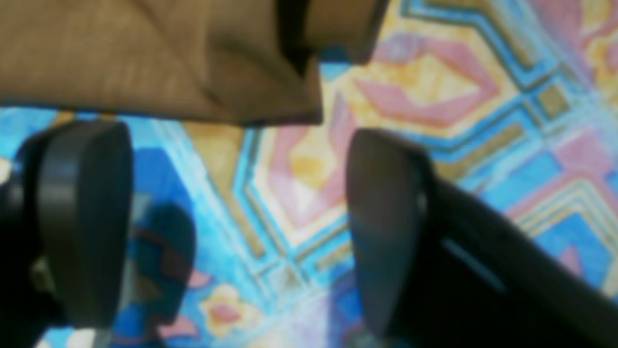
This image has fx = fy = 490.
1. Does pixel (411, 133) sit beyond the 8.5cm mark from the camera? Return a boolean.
true
